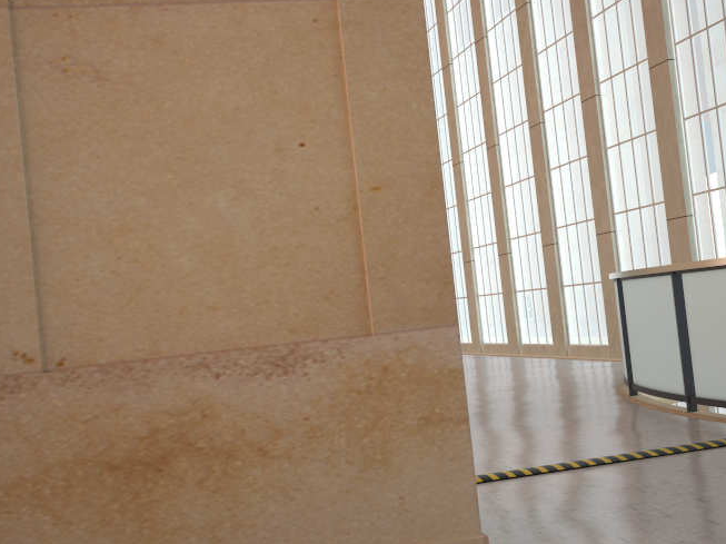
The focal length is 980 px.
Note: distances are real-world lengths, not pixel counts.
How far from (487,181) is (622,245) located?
8.60m

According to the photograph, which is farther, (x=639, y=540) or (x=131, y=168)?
(x=639, y=540)

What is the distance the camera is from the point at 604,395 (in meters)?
14.6

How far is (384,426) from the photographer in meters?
5.91

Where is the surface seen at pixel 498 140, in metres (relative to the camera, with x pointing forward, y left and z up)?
(31.71, -4.33, 4.20)

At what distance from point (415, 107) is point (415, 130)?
15 centimetres

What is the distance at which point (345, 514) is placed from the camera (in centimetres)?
581

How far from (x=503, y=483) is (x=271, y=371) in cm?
349

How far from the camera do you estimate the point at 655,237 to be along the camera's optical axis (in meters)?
23.5

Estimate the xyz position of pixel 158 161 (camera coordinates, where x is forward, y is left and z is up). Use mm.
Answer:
(5696, 1192, 641)

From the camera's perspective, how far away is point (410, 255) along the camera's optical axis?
237 inches

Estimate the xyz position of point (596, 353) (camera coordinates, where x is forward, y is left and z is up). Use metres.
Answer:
(26.64, -6.26, -2.18)

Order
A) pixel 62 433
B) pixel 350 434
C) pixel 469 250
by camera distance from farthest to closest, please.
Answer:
pixel 469 250 → pixel 350 434 → pixel 62 433

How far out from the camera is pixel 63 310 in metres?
5.51

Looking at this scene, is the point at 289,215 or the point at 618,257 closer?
the point at 289,215

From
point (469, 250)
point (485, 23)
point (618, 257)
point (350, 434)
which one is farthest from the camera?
point (469, 250)

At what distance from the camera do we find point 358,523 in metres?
5.83

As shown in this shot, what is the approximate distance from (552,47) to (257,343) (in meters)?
23.7

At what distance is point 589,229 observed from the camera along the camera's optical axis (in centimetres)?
2658

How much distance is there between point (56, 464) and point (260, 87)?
2481mm

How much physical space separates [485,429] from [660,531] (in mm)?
5735

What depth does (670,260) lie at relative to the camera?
23.0 meters
